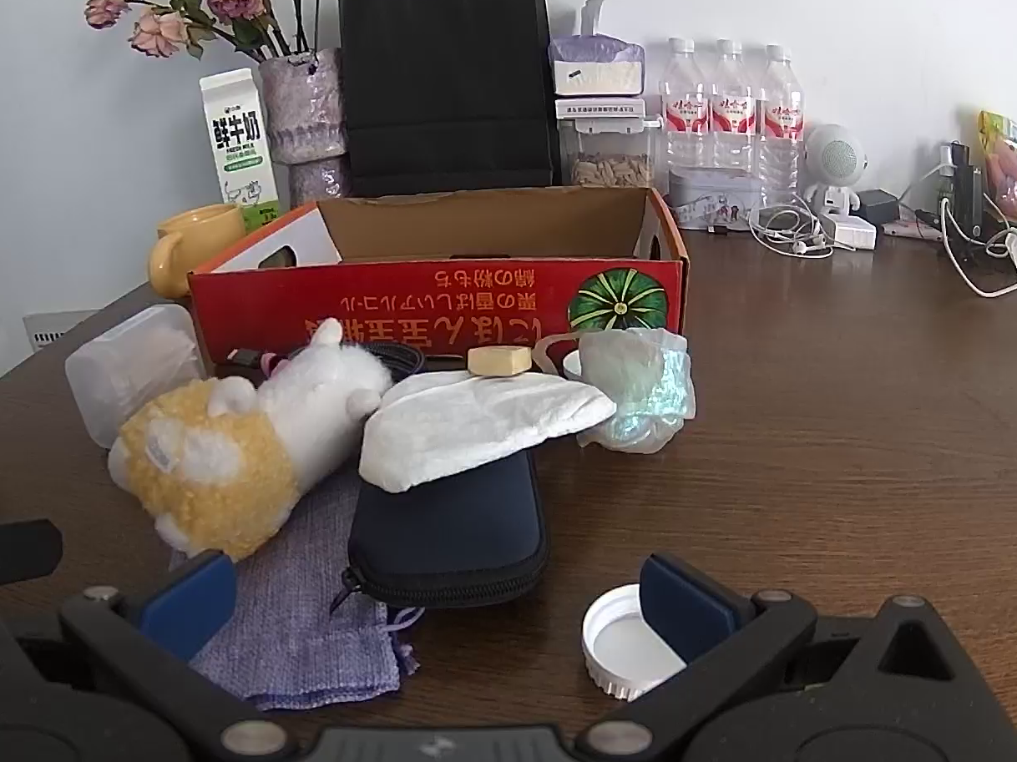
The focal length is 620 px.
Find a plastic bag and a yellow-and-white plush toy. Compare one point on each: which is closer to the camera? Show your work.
Plastic bag: pixel (640, 366), depth ≈ 26.7 cm
Yellow-and-white plush toy: pixel (218, 461), depth ≈ 18.7 cm
Comparison: 18.7 < 26.7
Answer: yellow-and-white plush toy
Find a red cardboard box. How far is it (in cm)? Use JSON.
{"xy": [454, 272], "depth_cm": 35.9}
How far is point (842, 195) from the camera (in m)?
0.64
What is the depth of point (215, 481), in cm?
18.7
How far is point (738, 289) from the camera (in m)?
0.48
